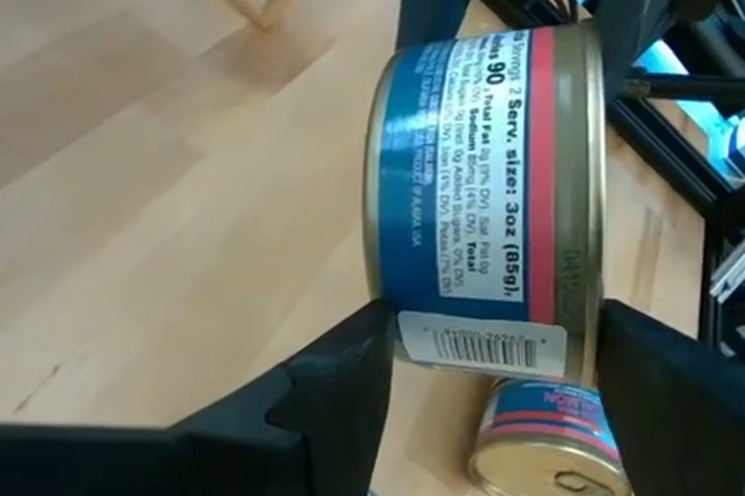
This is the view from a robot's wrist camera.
If a curtain were drawn across the photo starting from the left edge, would the lid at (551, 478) be hidden before the centre is?

no

If the goal is to get the lid farther from the photo's vertical midline, should I tap its right or left side?

left

